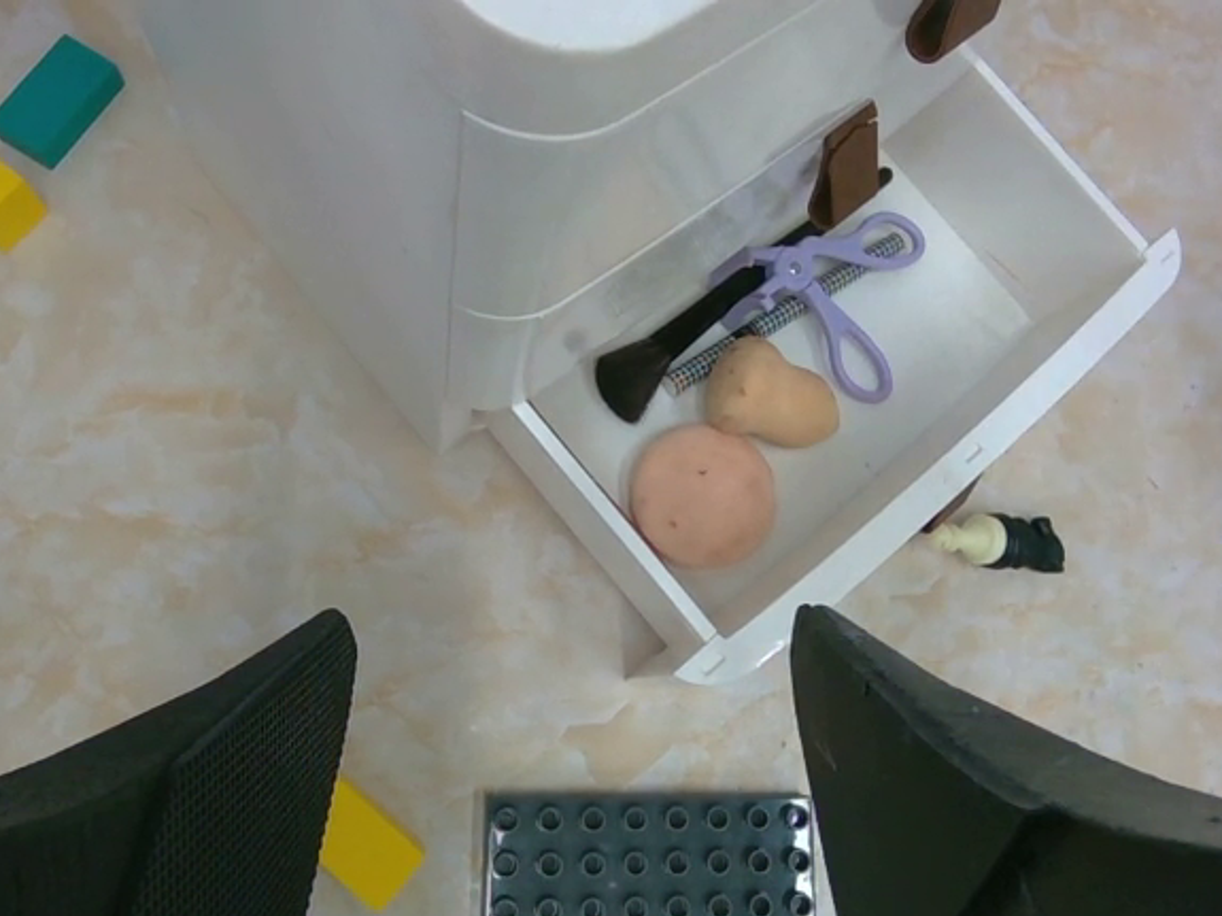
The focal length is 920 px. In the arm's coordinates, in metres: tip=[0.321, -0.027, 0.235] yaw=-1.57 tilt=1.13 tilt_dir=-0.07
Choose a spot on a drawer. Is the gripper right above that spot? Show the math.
Drawer: pixel (997, 319)
Where the gripper would land: (491, 702)
Offset right in the picture ≈ 0.223 m
Offset up in the picture ≈ 0.171 m
Picture right, in the arm's axes = (cos(yaw), sin(yaw)) = (cos(-1.57), sin(-1.57)) = (0.001, -1.000)
Picture up, in the arm's axes = (-sin(yaw), cos(yaw)) = (1.000, 0.001)
Move = offset right * picture right + offset up * picture up = 0.223 * (0.001, -1.000) + 0.171 * (1.000, 0.001) = (0.171, -0.223) m
Target = tip + move = (0.321, -0.027) + (0.171, -0.223) = (0.492, -0.250) m
Distance to move = sqrt(0.171^2 + (-0.223)^2) = 0.281 m
Lined up (within 0.02 m)? 0.281 >= 0.02, so no
